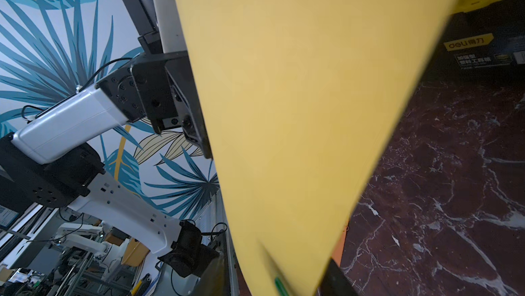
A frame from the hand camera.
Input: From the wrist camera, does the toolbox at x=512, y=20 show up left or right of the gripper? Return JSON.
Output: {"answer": "right"}
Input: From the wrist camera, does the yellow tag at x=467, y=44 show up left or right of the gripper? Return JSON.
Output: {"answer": "right"}
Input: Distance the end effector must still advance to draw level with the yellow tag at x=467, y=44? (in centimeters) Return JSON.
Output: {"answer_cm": 25.9}
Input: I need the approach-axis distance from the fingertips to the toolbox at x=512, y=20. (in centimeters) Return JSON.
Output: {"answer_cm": 21.1}
